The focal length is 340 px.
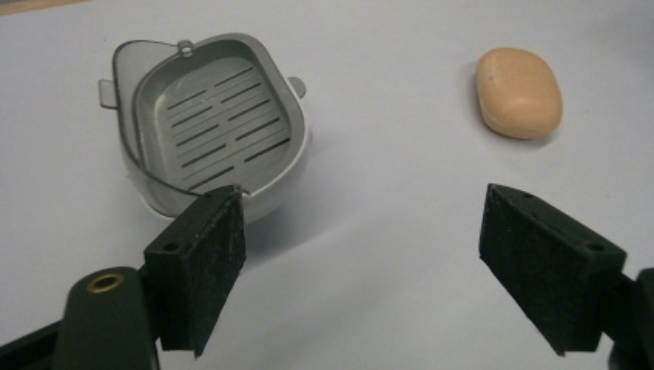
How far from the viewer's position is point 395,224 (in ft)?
0.628

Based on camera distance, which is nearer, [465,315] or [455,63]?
[465,315]

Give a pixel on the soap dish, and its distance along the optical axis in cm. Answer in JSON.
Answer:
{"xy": [210, 130], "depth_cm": 18.6}

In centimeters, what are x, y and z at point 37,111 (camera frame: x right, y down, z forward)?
(-20.5, -5.2, 23.5)

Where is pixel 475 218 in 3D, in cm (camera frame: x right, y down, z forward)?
(8.7, 1.9, 19.5)

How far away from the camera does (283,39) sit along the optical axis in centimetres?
29.9

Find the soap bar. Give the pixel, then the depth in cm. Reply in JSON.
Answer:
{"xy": [519, 93], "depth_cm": 22.8}

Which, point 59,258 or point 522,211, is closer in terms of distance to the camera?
point 522,211

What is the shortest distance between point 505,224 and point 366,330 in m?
0.095

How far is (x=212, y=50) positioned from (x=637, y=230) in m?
0.278

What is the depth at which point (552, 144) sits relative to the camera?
234mm

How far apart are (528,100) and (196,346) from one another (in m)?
0.242

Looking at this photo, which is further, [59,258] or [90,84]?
[90,84]

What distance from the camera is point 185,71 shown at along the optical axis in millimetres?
212

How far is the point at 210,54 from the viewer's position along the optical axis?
212 millimetres

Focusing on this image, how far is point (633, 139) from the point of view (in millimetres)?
240

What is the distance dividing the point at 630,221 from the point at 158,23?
1.290 feet

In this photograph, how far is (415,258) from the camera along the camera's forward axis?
0.179m

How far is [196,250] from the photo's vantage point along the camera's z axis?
7.0 centimetres
